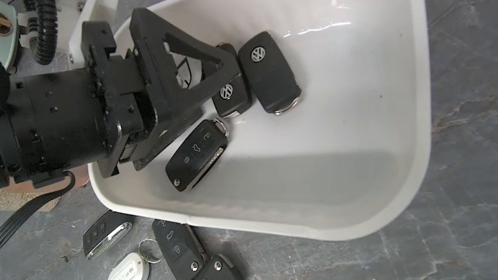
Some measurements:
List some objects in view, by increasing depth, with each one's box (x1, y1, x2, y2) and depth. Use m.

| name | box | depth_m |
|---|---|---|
| black car key | [239, 31, 301, 115] | 0.230 |
| black car key | [83, 210, 135, 259] | 0.290 |

